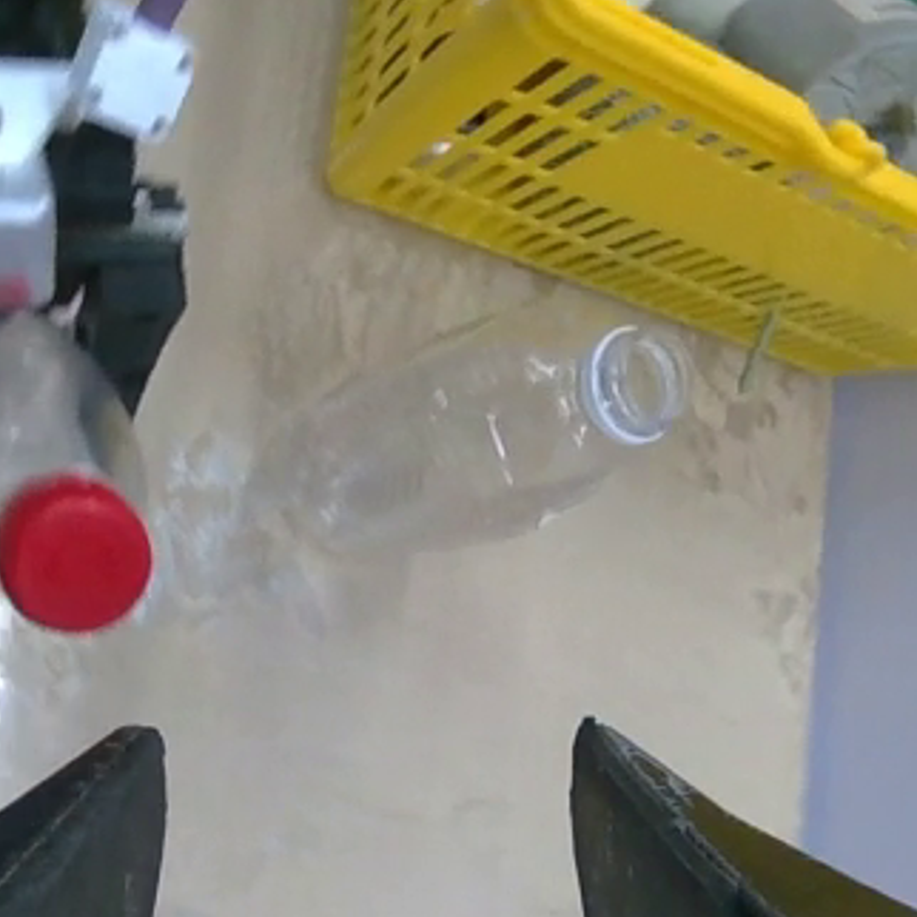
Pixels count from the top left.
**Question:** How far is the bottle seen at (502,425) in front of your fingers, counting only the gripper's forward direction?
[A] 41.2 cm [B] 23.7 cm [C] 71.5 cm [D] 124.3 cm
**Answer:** B

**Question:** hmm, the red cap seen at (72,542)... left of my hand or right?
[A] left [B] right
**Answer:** A

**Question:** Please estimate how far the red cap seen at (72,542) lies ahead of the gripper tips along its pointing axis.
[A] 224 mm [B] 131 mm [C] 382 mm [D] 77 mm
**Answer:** D

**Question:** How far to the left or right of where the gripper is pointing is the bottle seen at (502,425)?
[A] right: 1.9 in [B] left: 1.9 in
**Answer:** A

